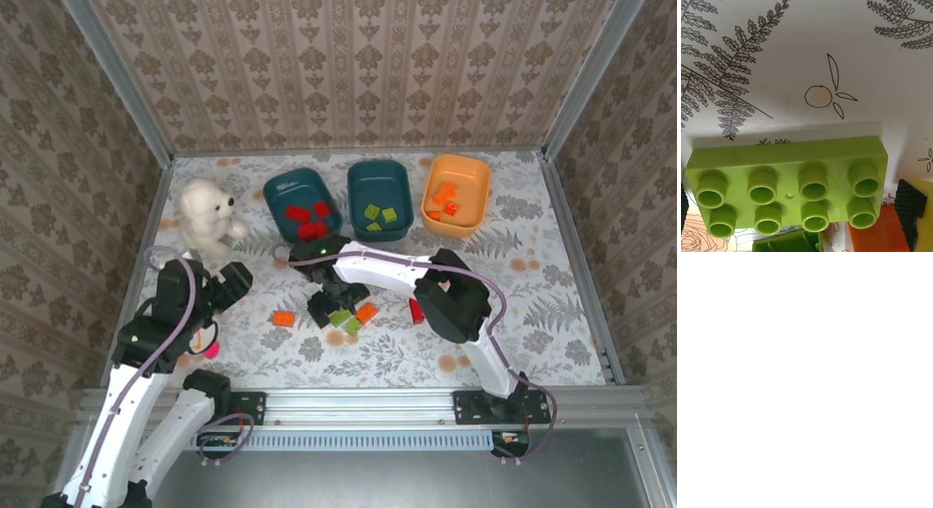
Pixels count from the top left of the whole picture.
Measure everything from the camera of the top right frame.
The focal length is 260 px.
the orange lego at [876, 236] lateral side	Right
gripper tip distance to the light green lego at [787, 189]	0.008m
